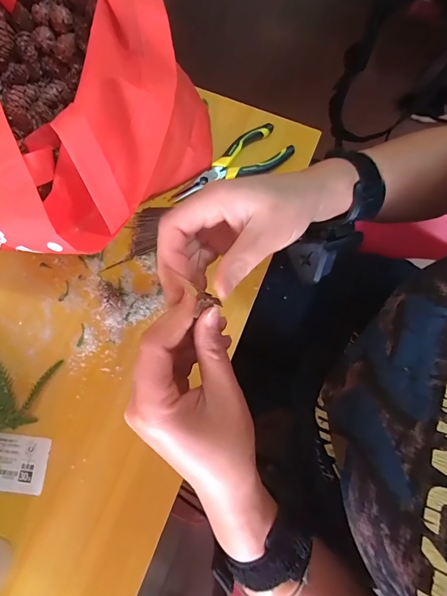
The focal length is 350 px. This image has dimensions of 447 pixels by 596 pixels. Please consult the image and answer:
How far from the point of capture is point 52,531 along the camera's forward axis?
326 mm

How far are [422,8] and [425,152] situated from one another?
324 millimetres

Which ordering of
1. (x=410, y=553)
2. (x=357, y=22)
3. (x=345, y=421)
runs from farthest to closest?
(x=357, y=22)
(x=345, y=421)
(x=410, y=553)

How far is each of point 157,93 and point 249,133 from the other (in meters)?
0.173

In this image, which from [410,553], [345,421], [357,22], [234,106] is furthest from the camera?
[357,22]

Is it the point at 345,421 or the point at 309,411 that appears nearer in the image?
the point at 345,421

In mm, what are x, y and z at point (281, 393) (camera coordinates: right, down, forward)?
(64, 107, 431)

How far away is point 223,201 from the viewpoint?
20.9 centimetres

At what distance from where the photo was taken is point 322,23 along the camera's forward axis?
530 millimetres

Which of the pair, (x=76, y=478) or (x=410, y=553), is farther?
(x=76, y=478)

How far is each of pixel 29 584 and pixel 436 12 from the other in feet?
2.620

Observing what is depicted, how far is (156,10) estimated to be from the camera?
0.291m

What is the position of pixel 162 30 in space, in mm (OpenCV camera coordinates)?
(-58, -252, 292)

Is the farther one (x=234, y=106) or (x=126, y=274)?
(x=234, y=106)

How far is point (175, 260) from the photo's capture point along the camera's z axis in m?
0.207

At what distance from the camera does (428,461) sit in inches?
8.08

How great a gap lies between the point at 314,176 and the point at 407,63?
530 mm

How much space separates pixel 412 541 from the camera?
19.6 centimetres

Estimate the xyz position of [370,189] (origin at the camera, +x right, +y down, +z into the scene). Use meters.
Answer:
(0.108, -0.084, 0.264)

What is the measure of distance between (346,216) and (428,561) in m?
0.207

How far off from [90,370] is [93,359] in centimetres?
1.1

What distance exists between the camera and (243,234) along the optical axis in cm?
21.2

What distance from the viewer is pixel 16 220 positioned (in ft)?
0.780
